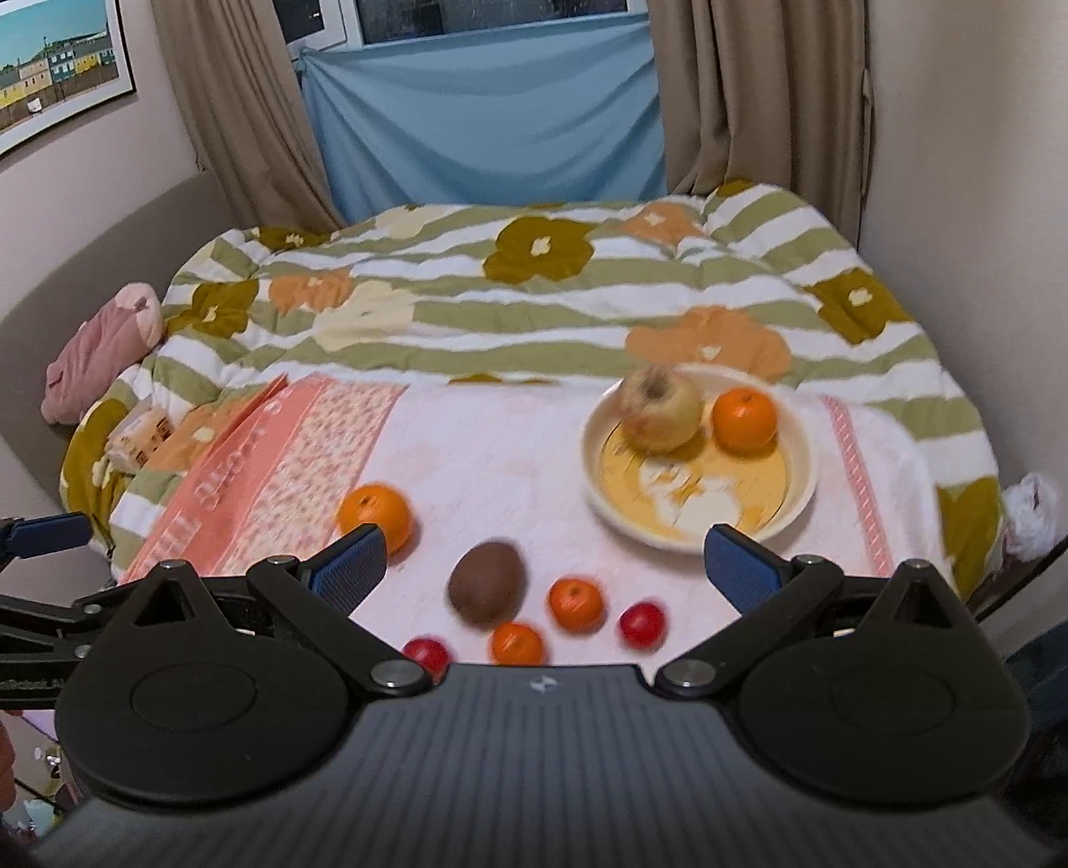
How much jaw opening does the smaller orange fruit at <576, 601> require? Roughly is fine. ~0.04 m
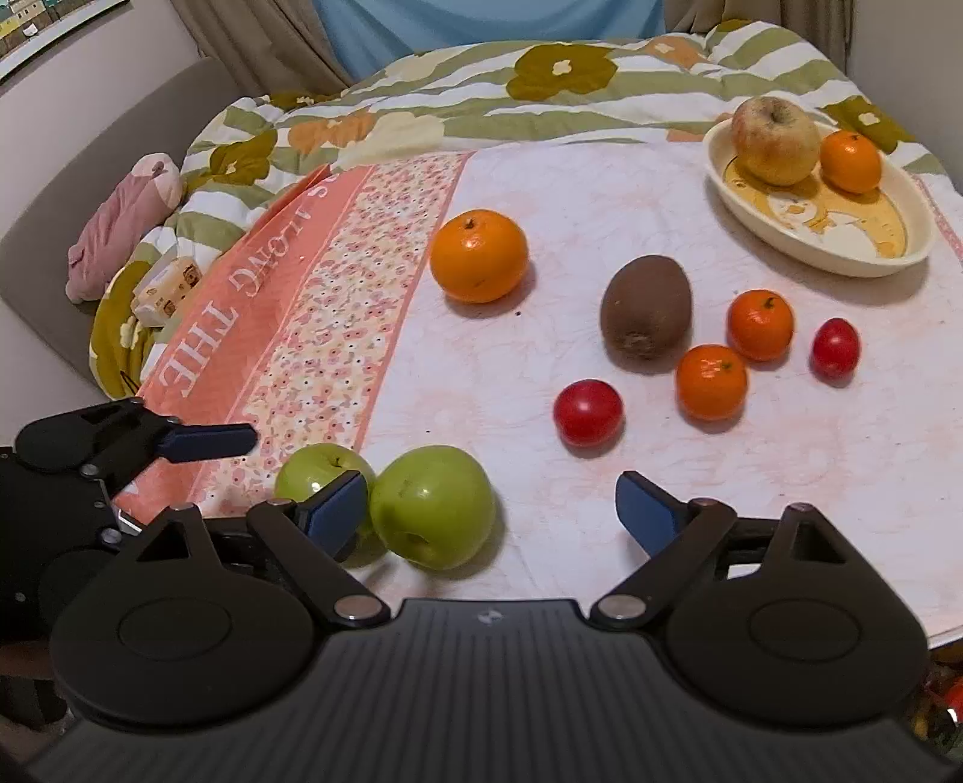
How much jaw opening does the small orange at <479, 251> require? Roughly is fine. ~0.06 m
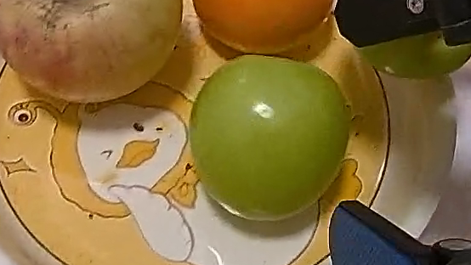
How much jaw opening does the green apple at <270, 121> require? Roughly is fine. ~0.05 m
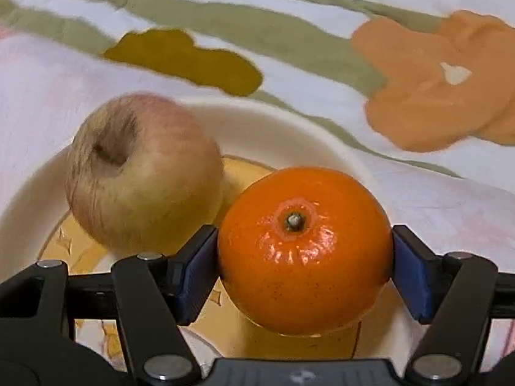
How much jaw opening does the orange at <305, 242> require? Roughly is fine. ~0.05 m
